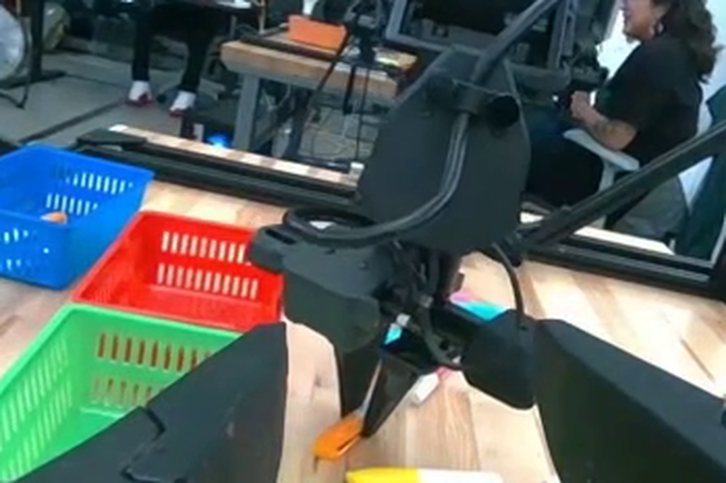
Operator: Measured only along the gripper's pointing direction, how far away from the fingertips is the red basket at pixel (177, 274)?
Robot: ~37.3 cm.
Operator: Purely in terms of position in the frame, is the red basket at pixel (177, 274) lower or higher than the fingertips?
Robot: Higher.
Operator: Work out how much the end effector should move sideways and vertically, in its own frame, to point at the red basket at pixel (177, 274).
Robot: 14.6 cm to the left / 14.4 cm down.
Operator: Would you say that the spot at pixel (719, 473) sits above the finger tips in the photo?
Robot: No.
